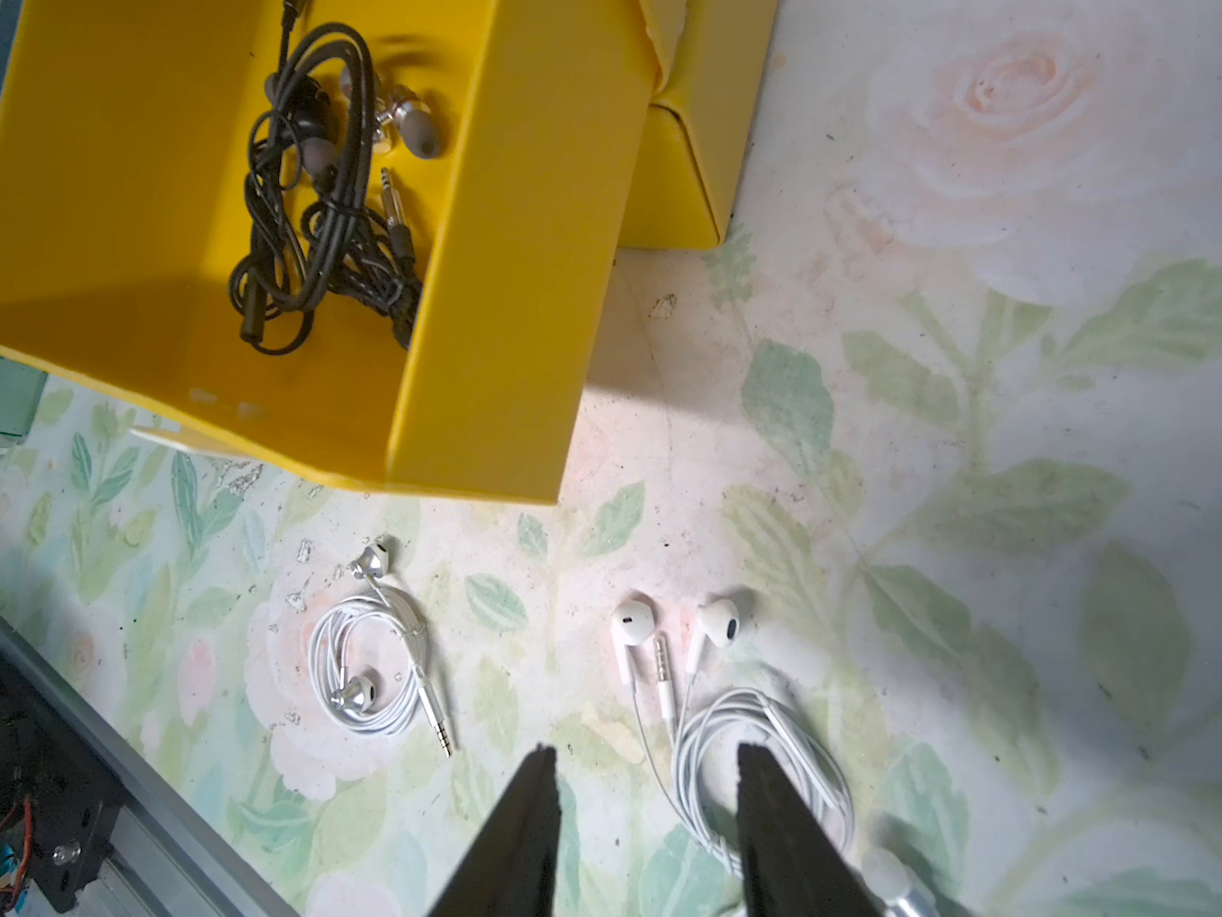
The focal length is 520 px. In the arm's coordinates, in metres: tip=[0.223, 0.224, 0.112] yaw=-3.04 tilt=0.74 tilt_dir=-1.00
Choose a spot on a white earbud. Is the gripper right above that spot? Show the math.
White earbud: pixel (715, 625)
Where the gripper would land: (740, 675)
Error right in the picture ≈ -0.006 m
Error up in the picture ≈ 0.018 m
Picture right, in the arm's axes = (cos(yaw), sin(yaw)) = (cos(-3.04), sin(-3.04)) = (-0.995, -0.101)
Picture up, in the arm's axes = (-sin(yaw), cos(yaw)) = (0.101, -0.995)
Move = error right * picture right + error up * picture up = -0.006 * (-0.995, -0.101) + 0.018 * (0.101, -0.995) = (0.008, -0.017) m
Goal = tip + move = (0.223, 0.224) + (0.008, -0.017) = (0.231, 0.207) m
Distance to move = sqrt(0.008^2 + (-0.017)^2) = 0.019 m
Lined up (within 0.02 m)? 0.019 < 0.02, so yes
